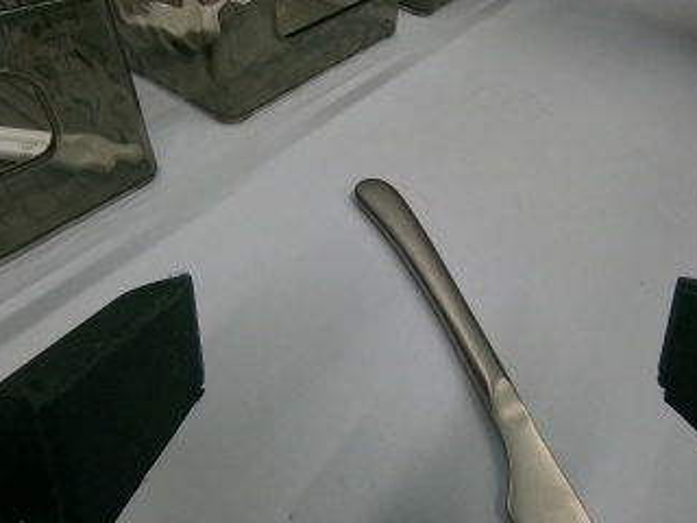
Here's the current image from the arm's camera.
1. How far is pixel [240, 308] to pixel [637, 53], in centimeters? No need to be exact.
Best guess: 33 cm.
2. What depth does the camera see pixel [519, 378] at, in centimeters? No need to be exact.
Pixel [519, 378] sits about 16 cm away.
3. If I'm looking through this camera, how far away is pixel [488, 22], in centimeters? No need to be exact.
About 34 cm.
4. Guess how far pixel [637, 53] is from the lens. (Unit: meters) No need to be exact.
Pixel [637, 53] sits about 0.32 m away.
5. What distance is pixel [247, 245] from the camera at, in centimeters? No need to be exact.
The depth is 19 cm.
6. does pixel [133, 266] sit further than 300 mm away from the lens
No
